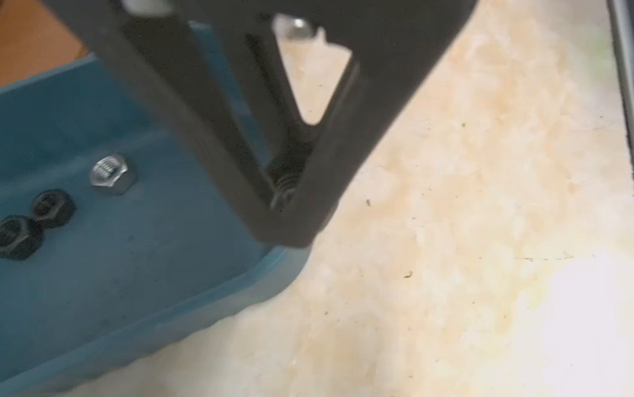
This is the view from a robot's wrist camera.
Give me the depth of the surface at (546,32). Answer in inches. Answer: 11.5 in
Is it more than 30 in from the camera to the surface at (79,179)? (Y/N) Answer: N
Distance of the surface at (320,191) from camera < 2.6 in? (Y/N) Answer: N
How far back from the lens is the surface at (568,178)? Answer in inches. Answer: 9.7 in
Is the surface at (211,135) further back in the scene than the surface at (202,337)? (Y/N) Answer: N
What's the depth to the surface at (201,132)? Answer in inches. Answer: 3.4 in
